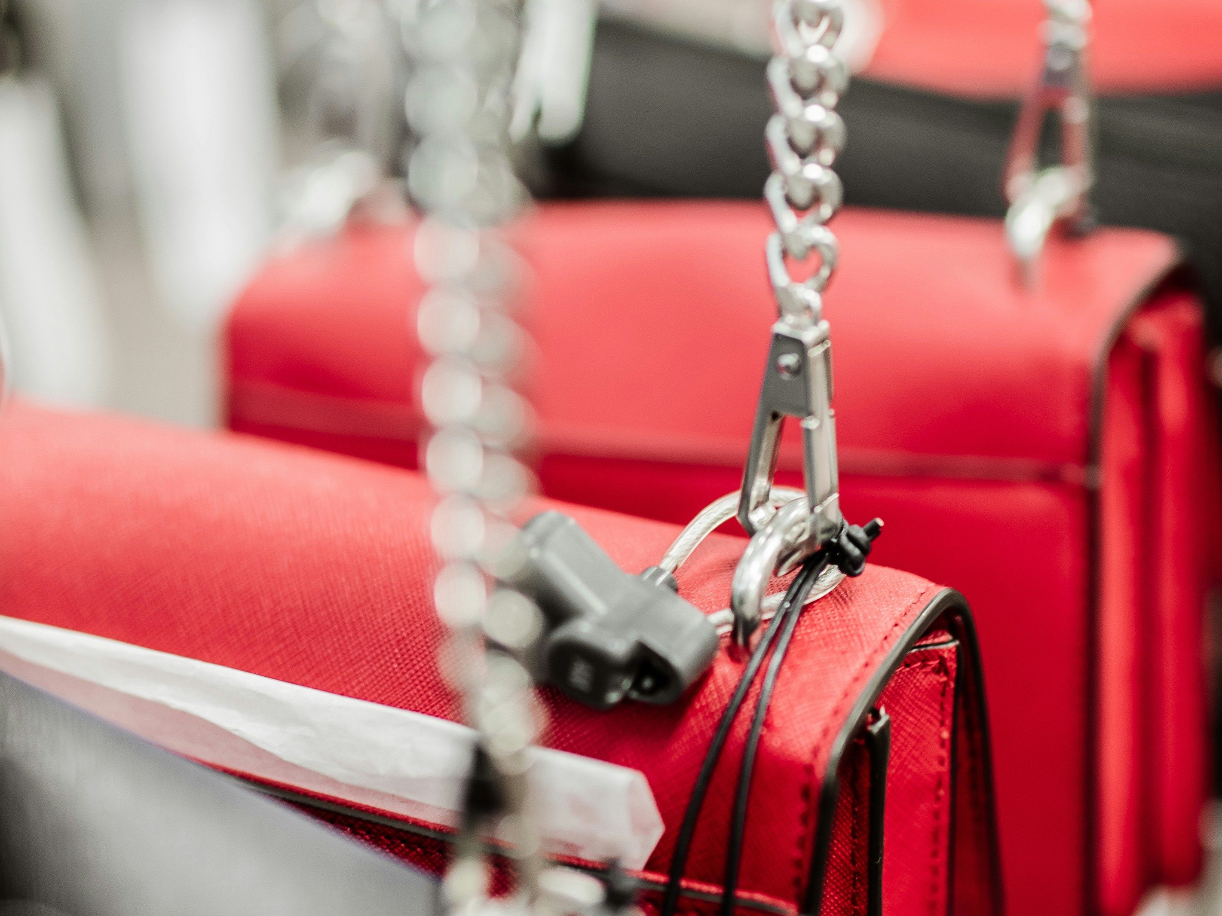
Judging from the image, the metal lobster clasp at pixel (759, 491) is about 0.056 meters long.
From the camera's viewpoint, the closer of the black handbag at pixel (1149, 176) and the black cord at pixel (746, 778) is the black cord.
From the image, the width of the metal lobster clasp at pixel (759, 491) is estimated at 0.016 meters.
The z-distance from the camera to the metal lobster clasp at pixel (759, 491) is 0.387 meters.
